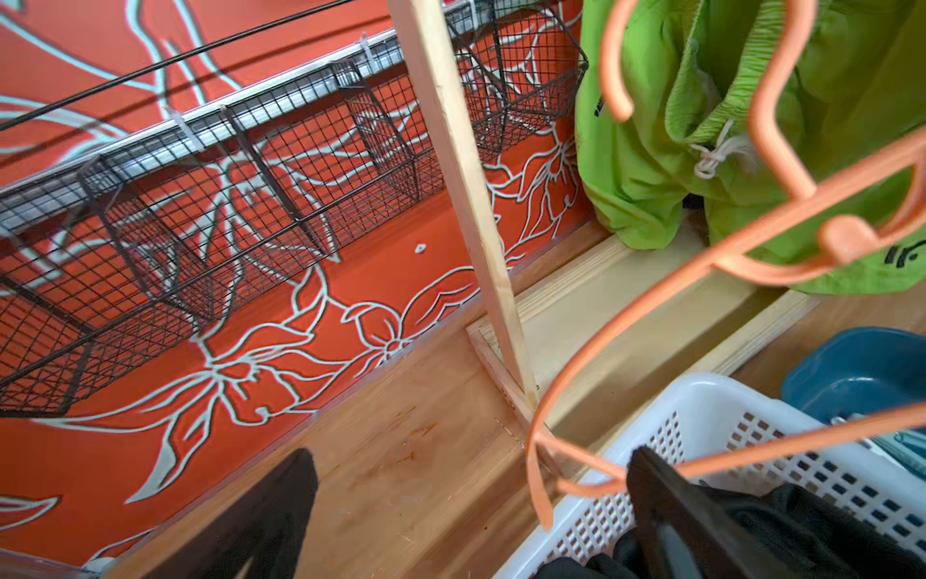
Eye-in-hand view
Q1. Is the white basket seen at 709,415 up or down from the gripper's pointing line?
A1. down

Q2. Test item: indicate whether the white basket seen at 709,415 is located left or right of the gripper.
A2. right

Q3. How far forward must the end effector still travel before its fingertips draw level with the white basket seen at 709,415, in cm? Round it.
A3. approx. 15 cm

